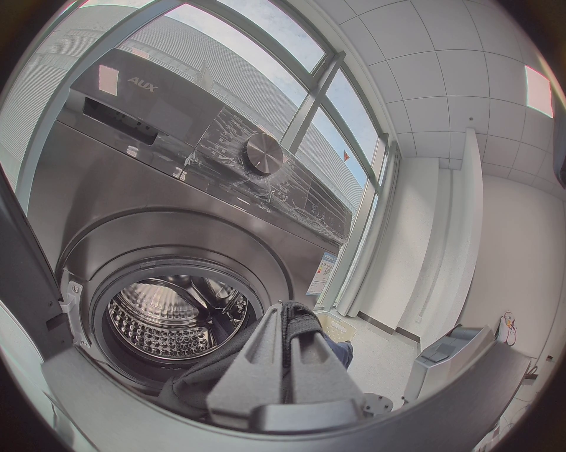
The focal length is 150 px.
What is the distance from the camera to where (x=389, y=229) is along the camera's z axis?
2.083m

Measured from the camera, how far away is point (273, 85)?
946 millimetres

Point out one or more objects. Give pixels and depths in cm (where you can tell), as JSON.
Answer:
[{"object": "bunched cloth", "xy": [297, 321]}, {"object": "drum", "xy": [170, 317], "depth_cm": 42.3}]

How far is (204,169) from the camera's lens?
0.164 m

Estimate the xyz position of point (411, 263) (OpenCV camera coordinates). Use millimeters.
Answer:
(1815, 534, 1738)

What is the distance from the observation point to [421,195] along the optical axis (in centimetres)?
188.2

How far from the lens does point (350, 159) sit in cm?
166.6

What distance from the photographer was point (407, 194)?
2.041 m

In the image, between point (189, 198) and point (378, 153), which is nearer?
point (189, 198)

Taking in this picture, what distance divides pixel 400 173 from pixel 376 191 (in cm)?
77.0

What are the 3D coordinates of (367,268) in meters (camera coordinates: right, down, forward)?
(1.194, 0.603, 1.966)

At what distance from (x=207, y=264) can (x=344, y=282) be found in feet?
7.221

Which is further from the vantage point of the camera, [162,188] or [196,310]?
[196,310]

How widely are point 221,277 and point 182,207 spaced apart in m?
0.114

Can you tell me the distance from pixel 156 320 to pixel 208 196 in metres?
0.550

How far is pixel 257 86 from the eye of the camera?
88.6 cm

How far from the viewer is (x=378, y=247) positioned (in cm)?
201.1

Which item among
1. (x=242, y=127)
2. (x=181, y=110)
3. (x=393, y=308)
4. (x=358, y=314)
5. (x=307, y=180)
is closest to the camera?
(x=181, y=110)
